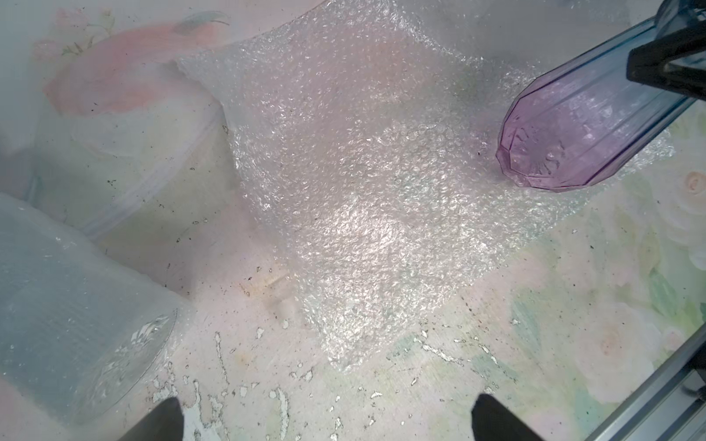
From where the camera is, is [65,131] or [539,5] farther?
[539,5]

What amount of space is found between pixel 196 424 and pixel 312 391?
101 millimetres

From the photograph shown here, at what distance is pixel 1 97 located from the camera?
0.24 metres

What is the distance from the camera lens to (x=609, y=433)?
0.30m

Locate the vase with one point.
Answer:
[572,133]

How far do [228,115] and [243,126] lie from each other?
0.02 m

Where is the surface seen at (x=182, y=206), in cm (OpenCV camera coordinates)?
(-15.5, -1.1, 25.6)

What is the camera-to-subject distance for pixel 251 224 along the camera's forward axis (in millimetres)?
264

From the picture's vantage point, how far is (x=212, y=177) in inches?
10.39

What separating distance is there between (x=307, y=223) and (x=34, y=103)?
0.27m

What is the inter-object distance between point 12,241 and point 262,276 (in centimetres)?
16.6

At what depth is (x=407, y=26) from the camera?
1.060ft

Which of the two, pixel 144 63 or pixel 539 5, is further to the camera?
pixel 539 5

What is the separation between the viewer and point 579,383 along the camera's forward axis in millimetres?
302

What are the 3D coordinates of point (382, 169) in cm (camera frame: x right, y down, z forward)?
(2.7, -4.5, 29.3)

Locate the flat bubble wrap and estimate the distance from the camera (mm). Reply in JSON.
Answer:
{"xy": [372, 188], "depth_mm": 289}

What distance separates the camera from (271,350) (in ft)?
0.83

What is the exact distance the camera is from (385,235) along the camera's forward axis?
284 millimetres
